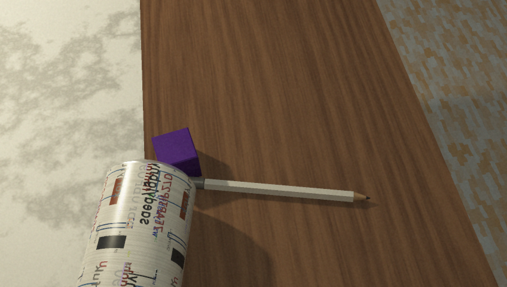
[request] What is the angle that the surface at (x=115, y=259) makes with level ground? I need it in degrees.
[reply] 6
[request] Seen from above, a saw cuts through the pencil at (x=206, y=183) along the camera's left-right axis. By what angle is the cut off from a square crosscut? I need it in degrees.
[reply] 82
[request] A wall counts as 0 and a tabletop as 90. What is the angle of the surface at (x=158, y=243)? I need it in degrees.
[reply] 52
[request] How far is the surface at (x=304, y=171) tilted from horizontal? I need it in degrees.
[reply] 0
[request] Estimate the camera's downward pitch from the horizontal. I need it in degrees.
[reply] 56
